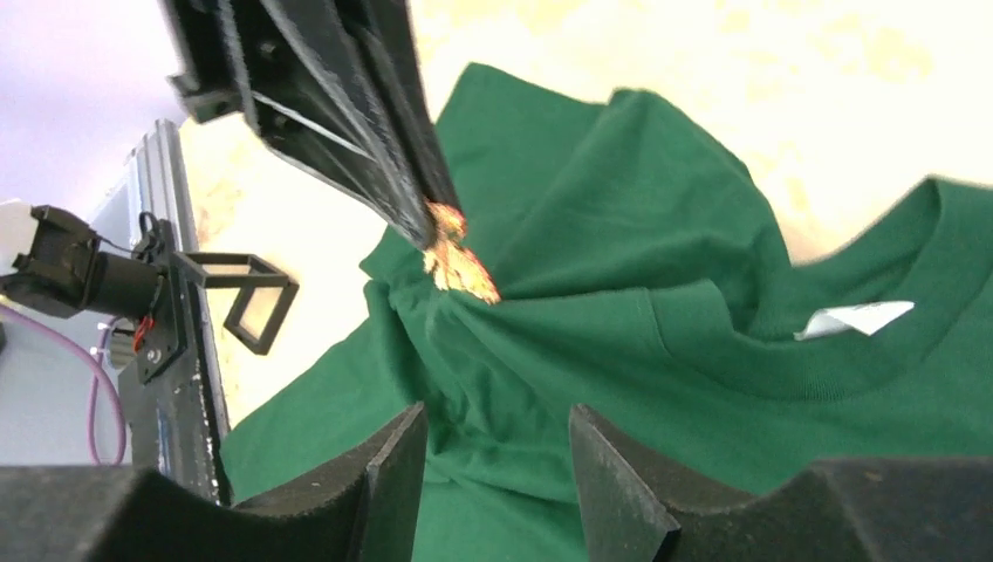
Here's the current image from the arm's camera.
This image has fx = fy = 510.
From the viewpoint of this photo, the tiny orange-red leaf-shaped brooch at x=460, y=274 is 177 mm away.
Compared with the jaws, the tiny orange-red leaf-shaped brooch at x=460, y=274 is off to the left.
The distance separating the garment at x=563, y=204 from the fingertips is 193 mm.
